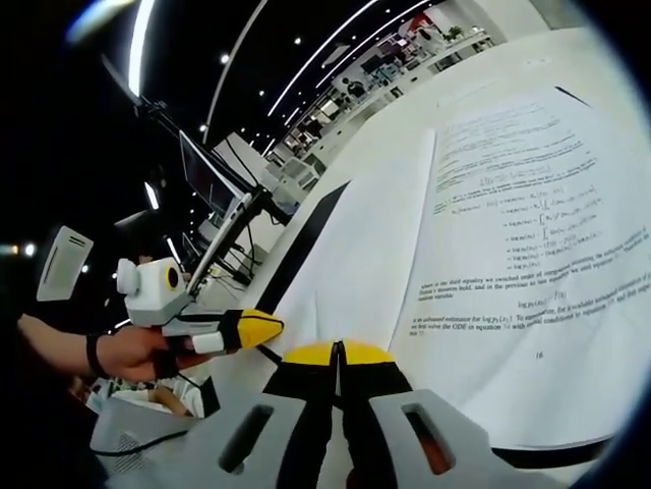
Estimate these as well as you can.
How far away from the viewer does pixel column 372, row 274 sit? The depth is 15.7 centimeters.
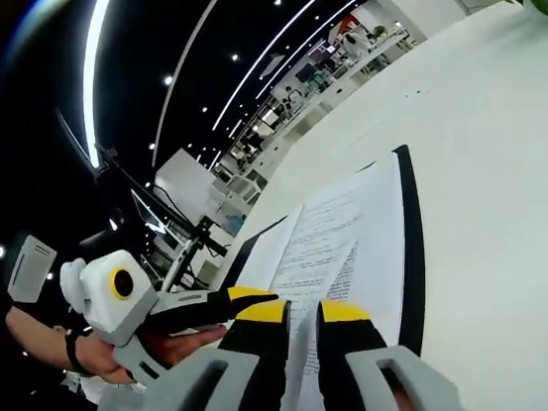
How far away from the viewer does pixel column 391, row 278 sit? The depth is 12.6 centimeters.
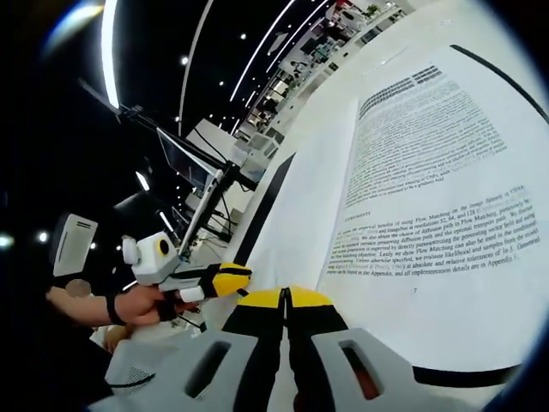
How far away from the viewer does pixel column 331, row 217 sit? The depth is 15.1 centimeters.
